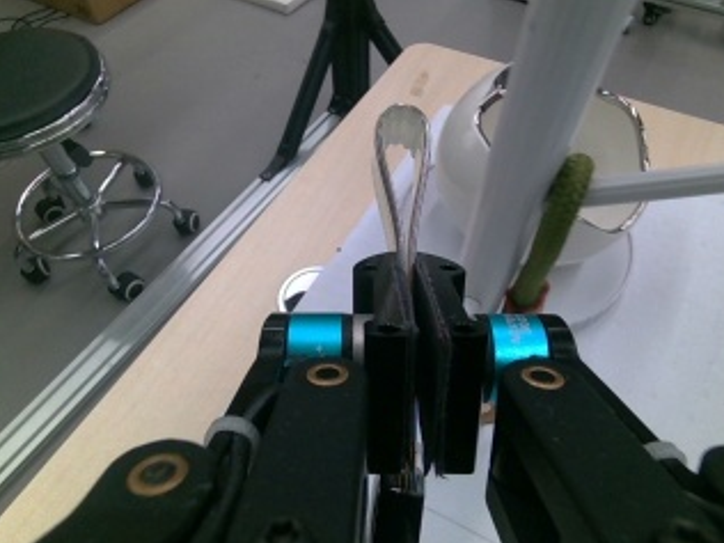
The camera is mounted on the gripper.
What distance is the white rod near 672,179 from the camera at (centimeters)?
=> 12.4 centimeters
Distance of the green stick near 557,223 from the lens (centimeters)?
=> 14.2 centimeters
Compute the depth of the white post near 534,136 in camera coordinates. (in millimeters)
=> 125 millimeters
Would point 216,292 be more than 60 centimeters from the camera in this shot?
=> No
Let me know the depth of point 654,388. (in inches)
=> 12.1 inches
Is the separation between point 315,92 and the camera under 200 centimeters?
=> Yes
